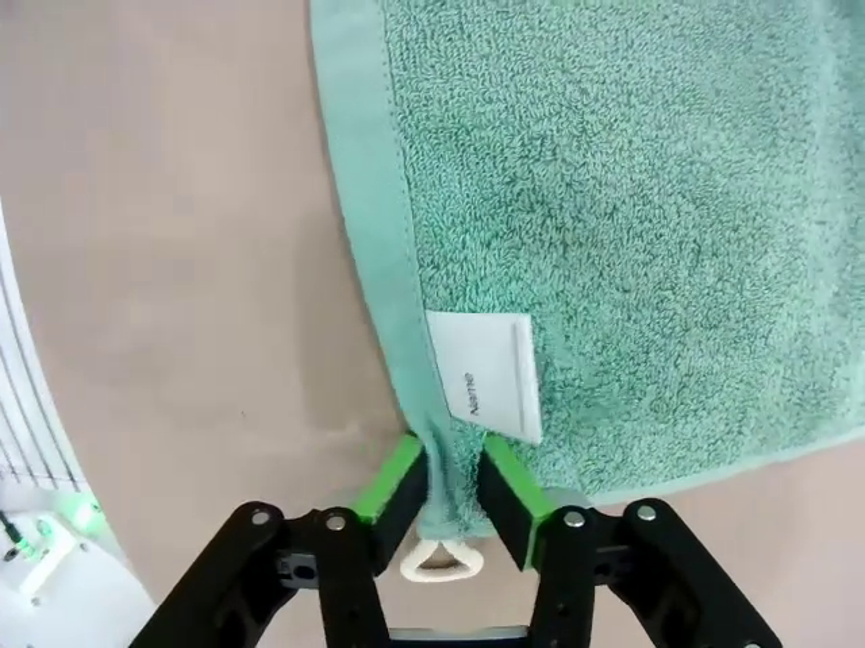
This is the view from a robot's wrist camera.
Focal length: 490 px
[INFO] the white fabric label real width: 26 mm
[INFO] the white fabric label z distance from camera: 130 mm
